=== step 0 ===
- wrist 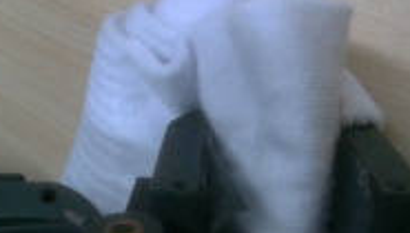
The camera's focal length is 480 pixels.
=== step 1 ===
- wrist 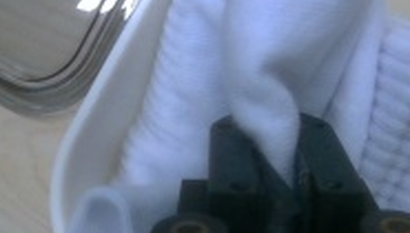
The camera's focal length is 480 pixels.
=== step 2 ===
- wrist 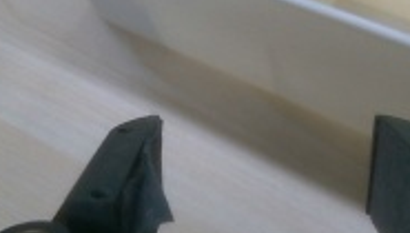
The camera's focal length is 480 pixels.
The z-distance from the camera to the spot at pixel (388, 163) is 92mm.
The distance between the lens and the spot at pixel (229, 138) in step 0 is 84mm.
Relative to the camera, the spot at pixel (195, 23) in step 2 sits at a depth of 183mm.
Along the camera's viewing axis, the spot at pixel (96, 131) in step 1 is 112mm out.
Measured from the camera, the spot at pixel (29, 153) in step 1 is 189mm away.
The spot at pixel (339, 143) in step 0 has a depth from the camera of 81mm.
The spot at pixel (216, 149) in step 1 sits 88mm from the camera.
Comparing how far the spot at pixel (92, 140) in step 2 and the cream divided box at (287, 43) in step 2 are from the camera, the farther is the spot at pixel (92, 140) in step 2.
